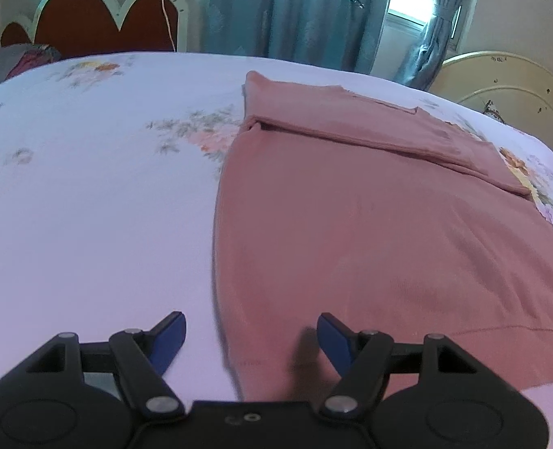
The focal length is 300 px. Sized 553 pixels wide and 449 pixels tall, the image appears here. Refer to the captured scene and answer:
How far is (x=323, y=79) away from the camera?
24.18 inches

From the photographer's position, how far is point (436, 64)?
1.242 m

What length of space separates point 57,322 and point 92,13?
174.9cm

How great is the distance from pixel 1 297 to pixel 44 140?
0.244 m

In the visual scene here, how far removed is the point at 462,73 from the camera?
1287 millimetres

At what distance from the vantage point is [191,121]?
35.1 cm

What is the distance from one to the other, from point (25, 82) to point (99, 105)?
376mm

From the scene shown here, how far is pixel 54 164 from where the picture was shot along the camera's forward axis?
27.0 centimetres

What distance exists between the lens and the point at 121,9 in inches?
44.55

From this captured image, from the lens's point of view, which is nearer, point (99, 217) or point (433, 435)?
point (433, 435)

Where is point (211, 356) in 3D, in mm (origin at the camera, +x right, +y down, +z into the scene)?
(-37, 78, 164)

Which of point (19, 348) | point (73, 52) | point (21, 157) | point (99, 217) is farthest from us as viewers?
point (73, 52)

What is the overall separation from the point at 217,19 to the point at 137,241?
4.660ft

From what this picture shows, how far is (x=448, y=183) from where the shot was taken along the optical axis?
0.349m

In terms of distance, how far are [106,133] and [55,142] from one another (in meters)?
0.074

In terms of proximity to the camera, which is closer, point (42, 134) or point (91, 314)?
point (91, 314)

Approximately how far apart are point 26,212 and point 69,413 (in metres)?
0.267

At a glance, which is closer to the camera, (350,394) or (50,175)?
(350,394)

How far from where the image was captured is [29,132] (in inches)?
12.58

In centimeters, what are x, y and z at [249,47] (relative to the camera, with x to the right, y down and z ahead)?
(-11.3, -86.6, 129.6)

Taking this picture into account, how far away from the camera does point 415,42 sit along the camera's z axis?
126.5 centimetres

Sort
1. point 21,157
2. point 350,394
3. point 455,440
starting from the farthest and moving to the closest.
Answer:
point 21,157, point 350,394, point 455,440

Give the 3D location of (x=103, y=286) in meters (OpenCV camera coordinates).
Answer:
(-0.121, 0.043, 0.184)
